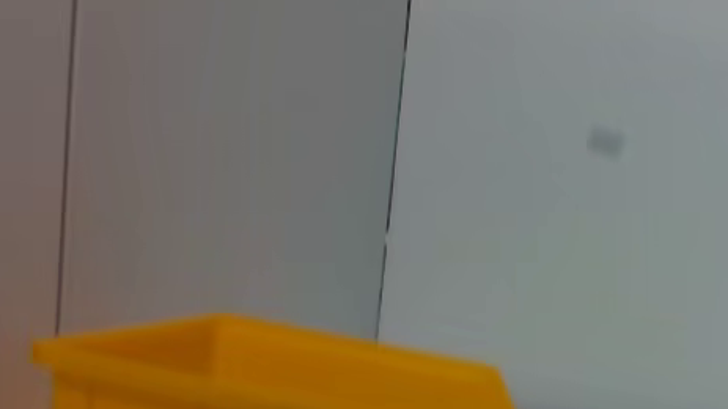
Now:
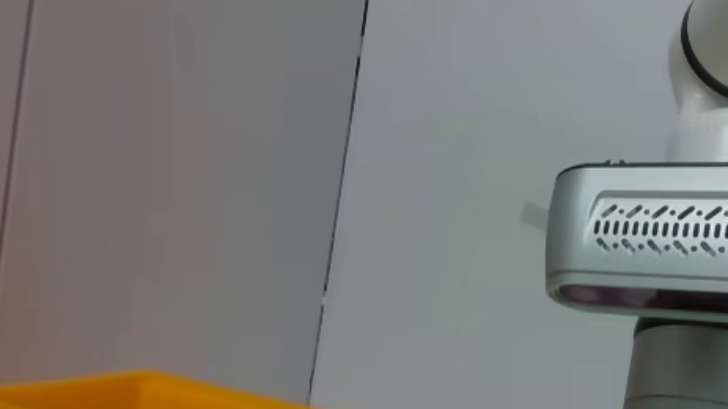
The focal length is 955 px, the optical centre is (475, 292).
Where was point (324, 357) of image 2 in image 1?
[391, 294]
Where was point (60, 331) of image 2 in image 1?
[130, 276]
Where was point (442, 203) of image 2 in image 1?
[505, 128]
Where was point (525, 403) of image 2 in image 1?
[601, 332]
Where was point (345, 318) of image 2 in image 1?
[410, 253]
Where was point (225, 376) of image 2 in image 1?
[295, 317]
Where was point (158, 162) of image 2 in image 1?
[215, 98]
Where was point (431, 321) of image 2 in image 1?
[499, 252]
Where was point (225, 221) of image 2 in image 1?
[286, 157]
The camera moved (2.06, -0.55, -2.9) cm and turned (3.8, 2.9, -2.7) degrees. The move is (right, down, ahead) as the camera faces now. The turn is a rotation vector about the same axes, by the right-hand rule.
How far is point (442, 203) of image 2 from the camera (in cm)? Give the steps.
In image 1: (505, 128)
Lens distortion: small
Without the rotation = (505, 128) rotated by (-3.8, -2.9, 2.7) degrees = (463, 193)
Shift in x = 463 - 442 = 21 px
Pixels from centre = 463 - 475 = -12 px
Depth = (focal length * move right - pixels from centre * move ahead) / shift = (955 * 2.06 - (-12) * (-2.9)) / 21 = (1967.3 - 34.8) / 21 = 1932.5 / 21 = 92.0 cm
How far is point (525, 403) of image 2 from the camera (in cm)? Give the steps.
In image 1: (601, 332)
Lens distortion: small
Without the rotation = (601, 332) rotated by (-3.8, -2.9, 2.7) degrees = (549, 400)
Shift in x = 549 - 525 = 24 px
Pixels from centre = 549 - 475 = 74 px
Depth = (focal length * move right - pixels from centre * move ahead) / shift = (955 * 2.06 - 74 * (-2.9)) / 24 = (1967.3 - (-214.6)) / 24 = 2181.9 / 24 = 90.9 cm
